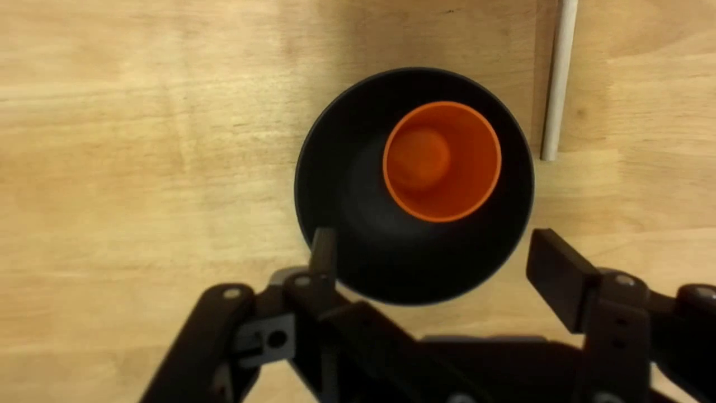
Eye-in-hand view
Q1. depth of the point at (66, 55)
Report lengths in mm.
A1. 336

Q2. Estimate the camera's range to the cup at (442, 163). Report lengths in mm.
A2. 340

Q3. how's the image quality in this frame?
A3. A bit soft, warm lighting

Q4. Let me know whether the point at (663, 47) is farther from the camera than 700 mm. Answer yes or no.
A4. No

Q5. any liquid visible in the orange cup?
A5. No, it looks empty.

Q6. what is distance of the bowl at (330, 173) to the camera
Report lengths in mm.
A6. 338

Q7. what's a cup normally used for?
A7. Holding drinks

